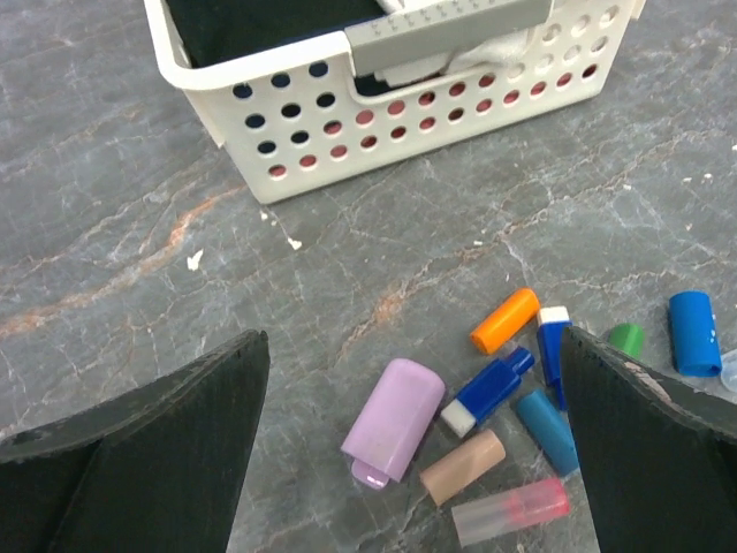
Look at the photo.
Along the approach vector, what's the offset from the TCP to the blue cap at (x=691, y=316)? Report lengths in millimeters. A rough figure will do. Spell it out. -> Thirty millimetres
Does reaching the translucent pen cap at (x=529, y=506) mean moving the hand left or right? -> Right
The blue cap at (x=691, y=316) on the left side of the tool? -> No
